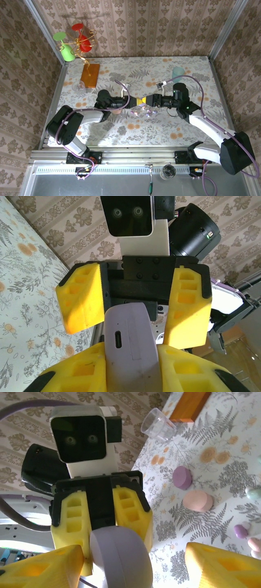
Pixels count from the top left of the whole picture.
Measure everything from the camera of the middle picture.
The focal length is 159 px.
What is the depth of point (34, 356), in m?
0.29
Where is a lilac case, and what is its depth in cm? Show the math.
Pixel: (130, 355)
Endpoints: (104, 349), (156, 346)
Size in the image = √((156 − 104)² + (349 − 346)²) = 52 px
Actual size ≈ 2.5 cm
Depth = focal length × actual size ÷ size in the image = 159 × 2.5 ÷ 52 = 7.6 cm
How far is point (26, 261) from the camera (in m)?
0.41
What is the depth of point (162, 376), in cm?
6.6
